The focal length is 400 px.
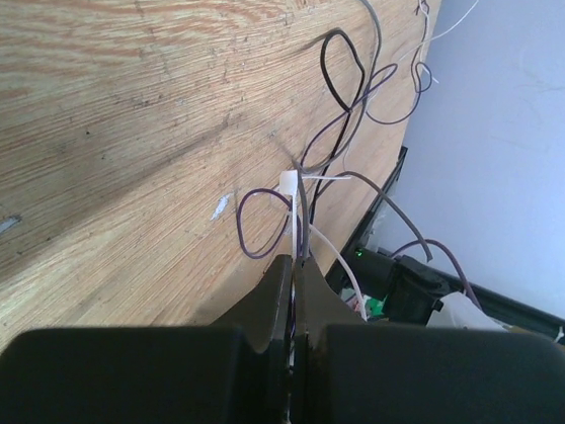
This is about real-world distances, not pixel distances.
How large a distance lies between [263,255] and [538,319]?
2.642 feet

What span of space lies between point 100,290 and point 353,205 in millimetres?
404

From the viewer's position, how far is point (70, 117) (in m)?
0.108

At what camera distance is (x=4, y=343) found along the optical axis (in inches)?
4.47

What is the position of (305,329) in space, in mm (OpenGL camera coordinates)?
(4, -23, -77)

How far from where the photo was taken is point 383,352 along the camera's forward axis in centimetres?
3.2

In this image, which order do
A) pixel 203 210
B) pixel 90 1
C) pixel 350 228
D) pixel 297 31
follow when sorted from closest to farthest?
pixel 90 1 < pixel 203 210 < pixel 297 31 < pixel 350 228

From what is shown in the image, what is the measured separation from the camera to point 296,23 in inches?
8.00

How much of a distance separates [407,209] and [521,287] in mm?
288

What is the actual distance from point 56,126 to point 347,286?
1.619ft

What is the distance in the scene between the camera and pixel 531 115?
637 millimetres

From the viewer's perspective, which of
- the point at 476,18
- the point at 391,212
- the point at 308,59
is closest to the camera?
the point at 308,59

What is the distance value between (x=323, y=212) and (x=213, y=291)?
0.183 metres

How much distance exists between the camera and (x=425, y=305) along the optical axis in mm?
490

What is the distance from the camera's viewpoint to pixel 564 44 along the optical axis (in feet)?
1.861

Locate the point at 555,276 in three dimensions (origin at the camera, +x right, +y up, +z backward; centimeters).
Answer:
(54.0, -12.8, -76.2)

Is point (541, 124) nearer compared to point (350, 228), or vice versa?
point (350, 228)

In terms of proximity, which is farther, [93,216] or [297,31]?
[297,31]

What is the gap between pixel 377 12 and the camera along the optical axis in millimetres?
315

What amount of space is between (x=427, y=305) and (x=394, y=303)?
5.2cm

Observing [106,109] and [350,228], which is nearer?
[106,109]

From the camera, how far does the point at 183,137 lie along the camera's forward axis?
0.155 meters

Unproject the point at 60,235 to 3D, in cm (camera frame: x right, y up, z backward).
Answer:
(-6.6, -0.7, -11.8)
